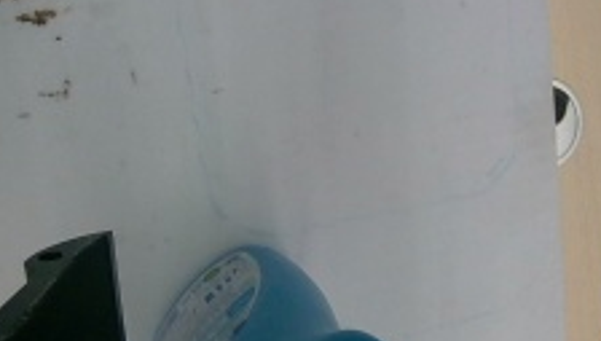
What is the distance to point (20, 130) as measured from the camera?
0.868ft

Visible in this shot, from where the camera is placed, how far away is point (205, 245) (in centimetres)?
29.0

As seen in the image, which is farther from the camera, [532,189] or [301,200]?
[532,189]

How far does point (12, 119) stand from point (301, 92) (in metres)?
0.135

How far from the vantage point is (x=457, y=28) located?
1.045 ft

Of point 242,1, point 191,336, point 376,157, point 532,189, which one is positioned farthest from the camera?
point 532,189

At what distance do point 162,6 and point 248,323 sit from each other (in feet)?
0.527

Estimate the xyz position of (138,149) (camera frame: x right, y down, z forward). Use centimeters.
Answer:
(-7.7, -1.0, 27.9)

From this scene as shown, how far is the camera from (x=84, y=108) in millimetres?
272

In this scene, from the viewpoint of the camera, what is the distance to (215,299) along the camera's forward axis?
23.2 cm

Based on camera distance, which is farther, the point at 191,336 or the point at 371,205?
the point at 371,205

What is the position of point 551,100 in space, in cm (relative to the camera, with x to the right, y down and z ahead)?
(14.3, -3.9, 33.7)

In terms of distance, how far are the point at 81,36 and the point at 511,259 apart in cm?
25.8

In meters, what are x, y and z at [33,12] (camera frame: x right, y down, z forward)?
(-0.118, -0.069, 0.264)

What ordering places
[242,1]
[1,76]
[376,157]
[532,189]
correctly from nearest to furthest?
[1,76], [242,1], [376,157], [532,189]

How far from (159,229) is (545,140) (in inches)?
8.72

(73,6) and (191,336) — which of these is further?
(73,6)

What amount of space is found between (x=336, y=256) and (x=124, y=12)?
0.519 feet

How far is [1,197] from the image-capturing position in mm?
264

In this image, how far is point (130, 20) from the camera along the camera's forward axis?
27.5 cm

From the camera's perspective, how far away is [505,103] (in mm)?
329

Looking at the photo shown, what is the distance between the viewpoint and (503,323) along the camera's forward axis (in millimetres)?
340

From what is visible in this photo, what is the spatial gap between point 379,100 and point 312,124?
1.52 inches
